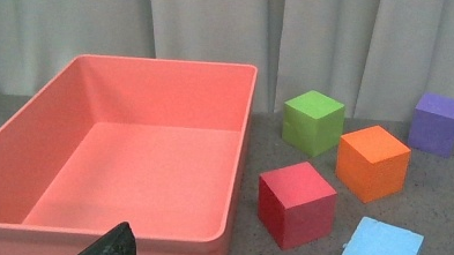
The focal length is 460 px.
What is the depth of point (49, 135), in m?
0.535
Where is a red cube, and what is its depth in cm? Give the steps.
Location: (297, 201)
Endpoints: (285, 167), (310, 241)
Size in the image = √((310 - 285)² + (241 - 167)²) = 78 px
Physical size ≈ 8.3 cm
Depth = focal length × physical size / size in the image = 460 × 8.3 / 78 = 48.9 cm
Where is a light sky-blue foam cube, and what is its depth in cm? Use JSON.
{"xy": [381, 250], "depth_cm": 40.4}
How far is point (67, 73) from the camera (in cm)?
57.8
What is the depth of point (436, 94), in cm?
70.4
